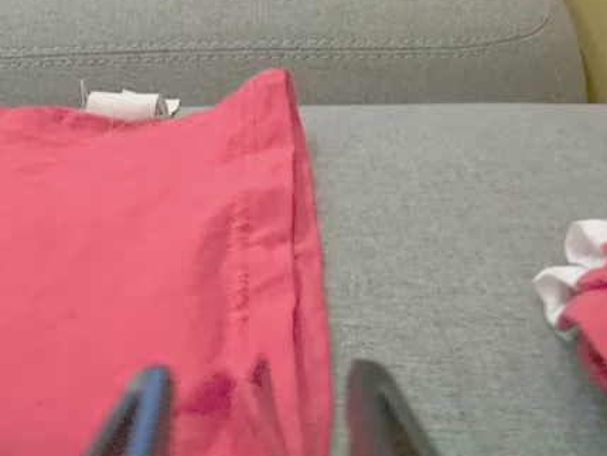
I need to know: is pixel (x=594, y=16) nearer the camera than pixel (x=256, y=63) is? nope
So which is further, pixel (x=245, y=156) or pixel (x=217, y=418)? pixel (x=245, y=156)
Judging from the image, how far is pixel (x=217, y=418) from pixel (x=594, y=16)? 417 millimetres
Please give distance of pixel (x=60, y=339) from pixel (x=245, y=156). 91 millimetres
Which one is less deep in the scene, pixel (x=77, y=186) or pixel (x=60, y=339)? pixel (x=60, y=339)
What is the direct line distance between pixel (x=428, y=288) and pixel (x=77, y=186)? 112 millimetres
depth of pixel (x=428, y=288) 182 millimetres
